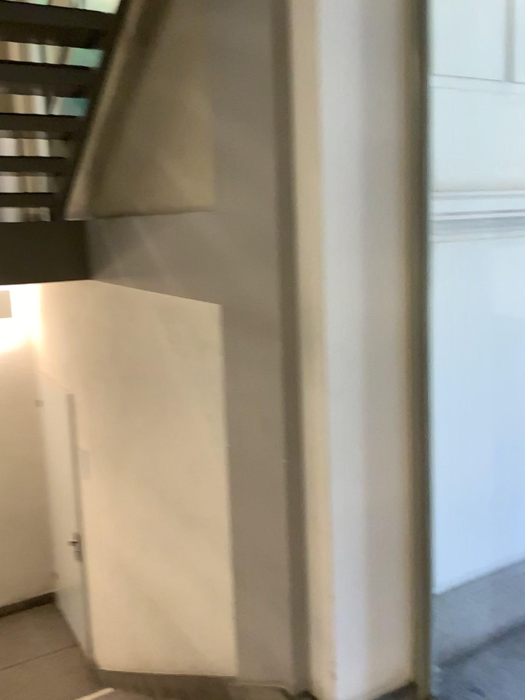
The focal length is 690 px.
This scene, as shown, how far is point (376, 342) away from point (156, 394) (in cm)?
146

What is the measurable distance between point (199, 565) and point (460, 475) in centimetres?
132

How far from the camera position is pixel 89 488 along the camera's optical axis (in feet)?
14.5

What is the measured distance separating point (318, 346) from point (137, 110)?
1577 millimetres

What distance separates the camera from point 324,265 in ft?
7.25

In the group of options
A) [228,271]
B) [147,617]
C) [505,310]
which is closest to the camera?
[228,271]

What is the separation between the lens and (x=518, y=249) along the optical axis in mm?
2642

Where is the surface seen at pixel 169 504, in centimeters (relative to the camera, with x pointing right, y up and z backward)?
(-47, -78, -349)

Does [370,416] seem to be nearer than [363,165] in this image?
No

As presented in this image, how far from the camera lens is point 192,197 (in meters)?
2.59

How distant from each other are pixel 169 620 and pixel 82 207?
7.53 feet

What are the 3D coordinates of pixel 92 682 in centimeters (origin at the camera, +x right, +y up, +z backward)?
(-106, -207, -438)

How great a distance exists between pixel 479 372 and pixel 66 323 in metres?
2.79

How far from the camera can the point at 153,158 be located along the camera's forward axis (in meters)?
2.97

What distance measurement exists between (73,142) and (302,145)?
5.82 ft

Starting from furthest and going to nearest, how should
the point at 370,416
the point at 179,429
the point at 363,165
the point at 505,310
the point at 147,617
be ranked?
the point at 147,617, the point at 179,429, the point at 505,310, the point at 370,416, the point at 363,165

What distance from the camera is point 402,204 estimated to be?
223 cm

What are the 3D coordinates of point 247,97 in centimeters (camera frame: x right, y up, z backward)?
(-5, 87, -233)

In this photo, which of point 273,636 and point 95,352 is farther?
point 95,352

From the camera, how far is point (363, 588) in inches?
94.3

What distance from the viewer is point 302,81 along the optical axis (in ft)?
6.92

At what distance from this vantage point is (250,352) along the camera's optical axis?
2.43 m
